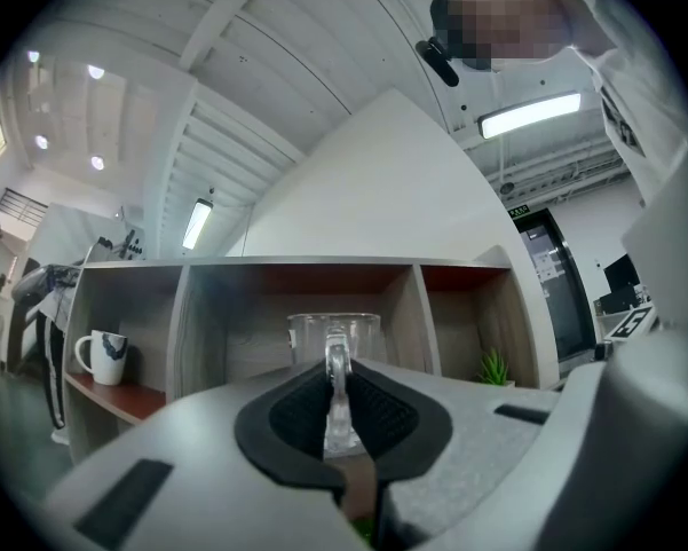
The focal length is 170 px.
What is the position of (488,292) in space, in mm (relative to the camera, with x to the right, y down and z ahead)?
(332, 39, 333)

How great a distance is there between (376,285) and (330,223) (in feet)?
2.243

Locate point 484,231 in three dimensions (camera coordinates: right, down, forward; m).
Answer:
(0.423, -0.131, 0.432)

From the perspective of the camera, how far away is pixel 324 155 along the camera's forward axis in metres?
1.227

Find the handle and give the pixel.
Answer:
[339, 388]

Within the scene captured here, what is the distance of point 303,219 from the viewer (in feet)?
3.580

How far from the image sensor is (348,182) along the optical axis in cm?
91.3

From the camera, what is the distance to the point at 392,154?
765 mm

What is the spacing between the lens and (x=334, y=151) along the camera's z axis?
1141mm

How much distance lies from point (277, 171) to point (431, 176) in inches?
68.08

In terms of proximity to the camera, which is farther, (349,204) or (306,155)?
(306,155)

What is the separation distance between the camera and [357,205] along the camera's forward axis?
0.808m

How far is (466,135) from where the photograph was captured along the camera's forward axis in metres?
1.216

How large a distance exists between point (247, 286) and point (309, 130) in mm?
1730

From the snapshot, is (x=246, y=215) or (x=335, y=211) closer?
(x=335, y=211)

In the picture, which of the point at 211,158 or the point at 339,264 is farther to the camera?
the point at 211,158

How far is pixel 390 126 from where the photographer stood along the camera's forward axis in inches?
32.92

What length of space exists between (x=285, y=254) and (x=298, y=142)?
111.6 centimetres
